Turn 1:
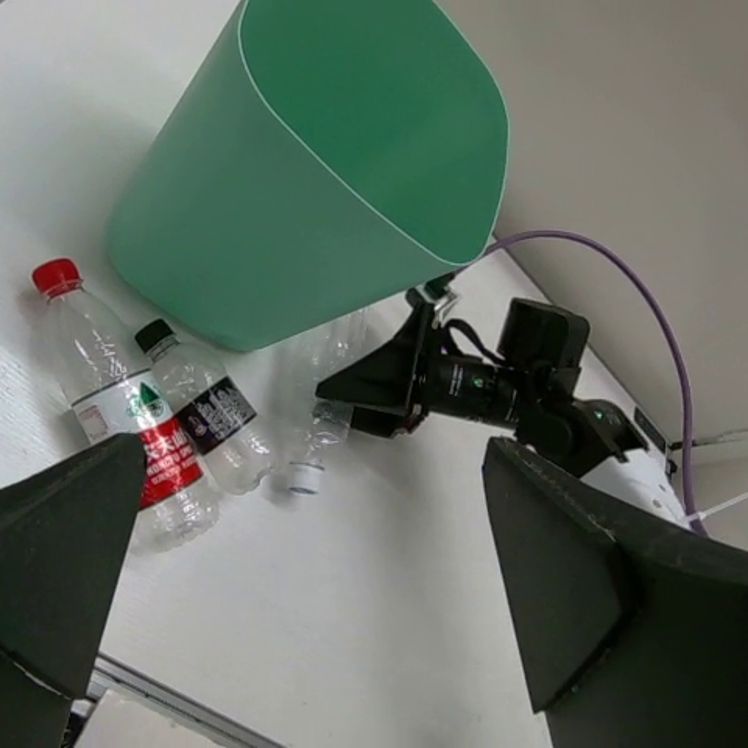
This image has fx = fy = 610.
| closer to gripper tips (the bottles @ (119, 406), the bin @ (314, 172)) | bin |
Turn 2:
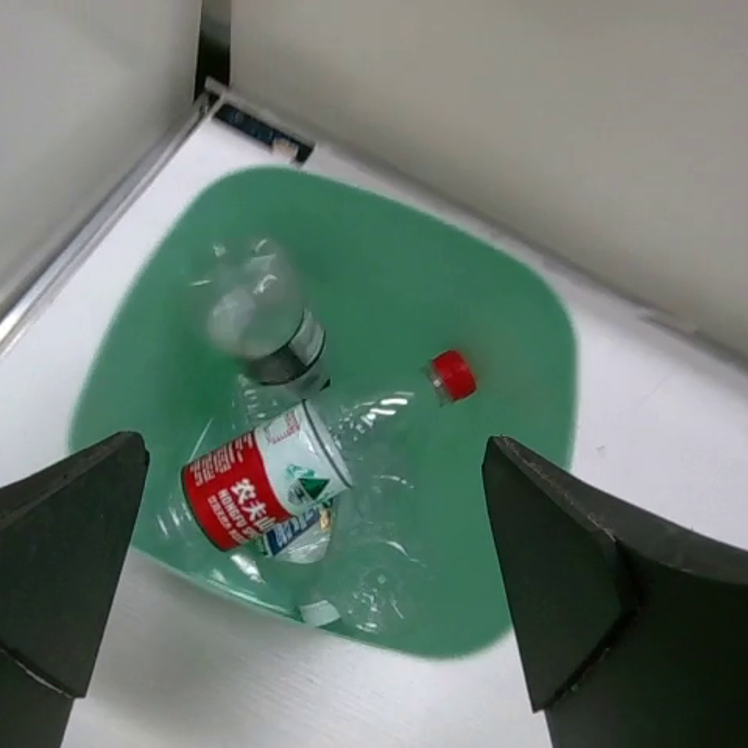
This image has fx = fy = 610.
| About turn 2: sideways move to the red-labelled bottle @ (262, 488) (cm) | 3.7 to the left |
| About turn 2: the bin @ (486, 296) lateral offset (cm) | 8.9 to the right |
